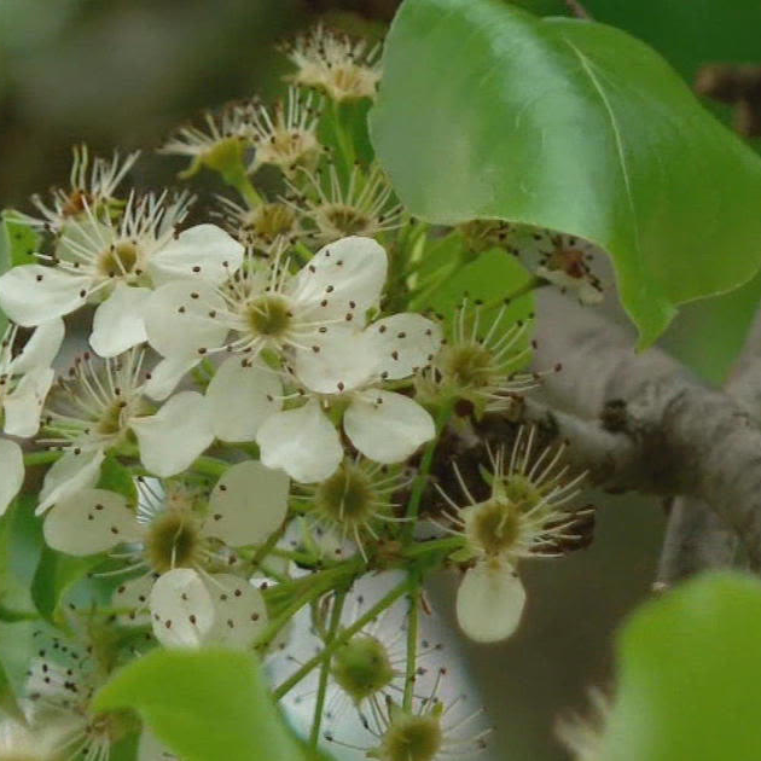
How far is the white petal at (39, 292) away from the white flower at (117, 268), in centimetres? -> Roughly 1.0 cm in a straight line.
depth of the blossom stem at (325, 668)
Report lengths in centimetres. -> 23.8 cm, roughly.
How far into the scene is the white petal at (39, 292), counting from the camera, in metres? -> The depth is 0.238 m.
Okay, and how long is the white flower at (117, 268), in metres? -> Estimated 0.024 m.
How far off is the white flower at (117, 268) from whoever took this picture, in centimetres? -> 24.3 cm, roughly.
